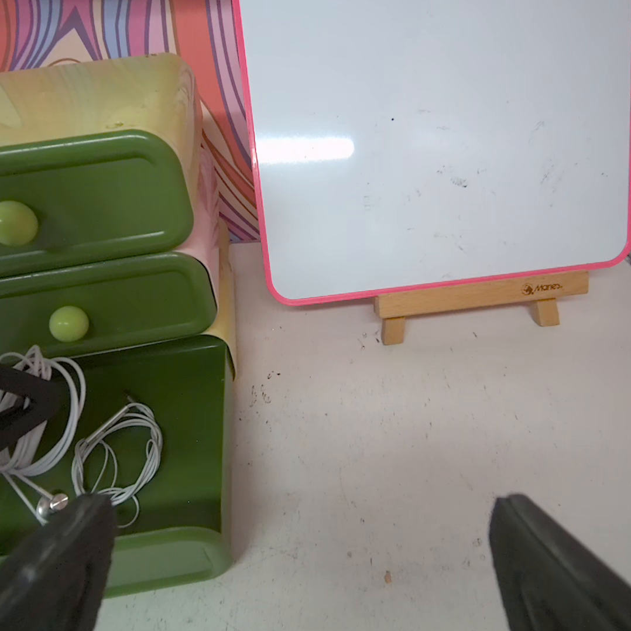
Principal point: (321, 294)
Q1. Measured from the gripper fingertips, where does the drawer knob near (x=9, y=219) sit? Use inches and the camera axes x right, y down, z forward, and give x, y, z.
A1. (-6.8, -3.5, 5.1)

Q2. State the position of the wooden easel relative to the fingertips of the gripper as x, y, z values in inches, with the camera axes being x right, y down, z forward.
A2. (8.7, -2.1, 11.0)

